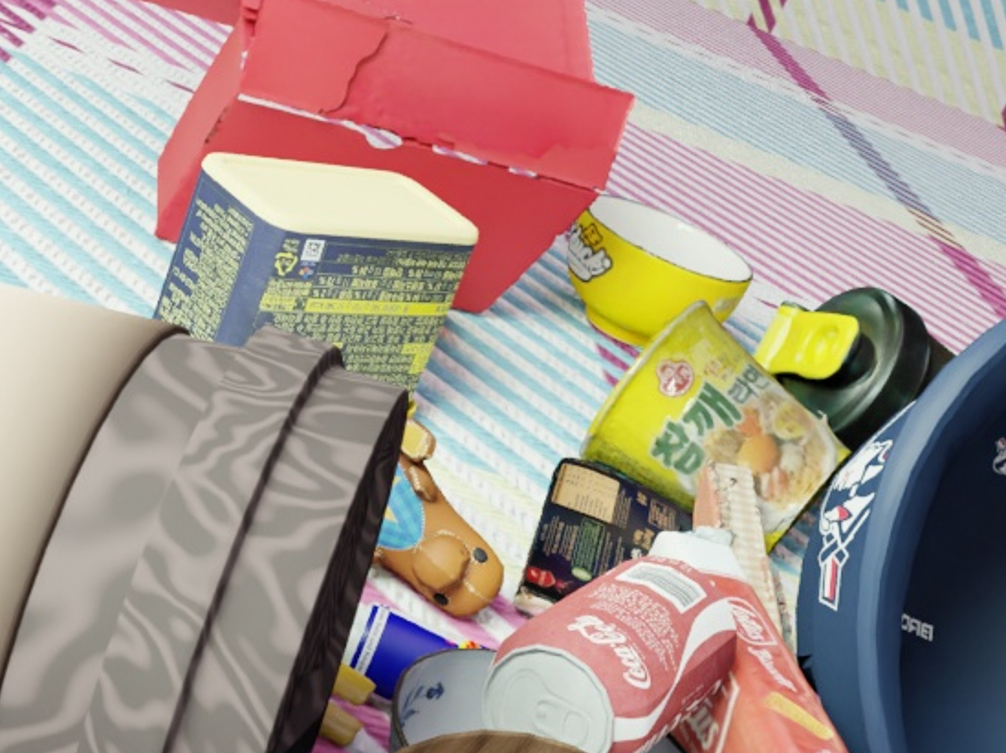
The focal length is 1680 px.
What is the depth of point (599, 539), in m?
0.749
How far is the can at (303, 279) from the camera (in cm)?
77.2
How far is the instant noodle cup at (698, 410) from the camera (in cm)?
84.5
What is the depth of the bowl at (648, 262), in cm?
106.0
